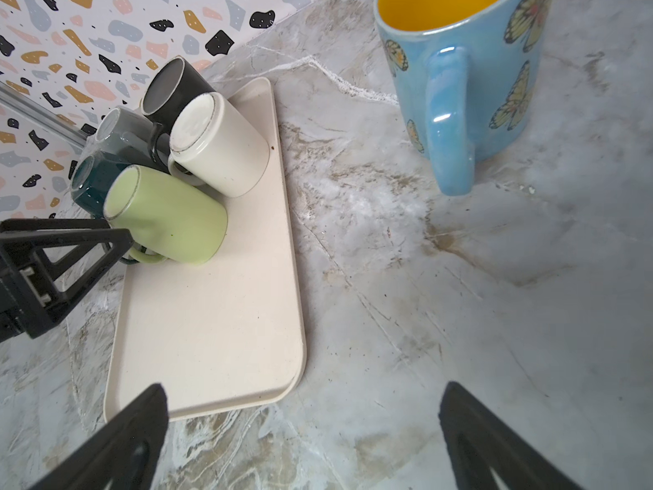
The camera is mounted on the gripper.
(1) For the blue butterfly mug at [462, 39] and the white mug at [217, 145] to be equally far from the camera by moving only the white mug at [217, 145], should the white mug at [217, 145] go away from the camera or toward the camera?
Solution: toward the camera
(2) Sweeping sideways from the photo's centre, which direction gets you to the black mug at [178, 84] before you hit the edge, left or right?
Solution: left
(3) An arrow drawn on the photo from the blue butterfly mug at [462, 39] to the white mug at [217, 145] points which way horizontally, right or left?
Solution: left
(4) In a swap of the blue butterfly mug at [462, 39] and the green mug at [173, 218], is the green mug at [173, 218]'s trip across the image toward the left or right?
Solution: right
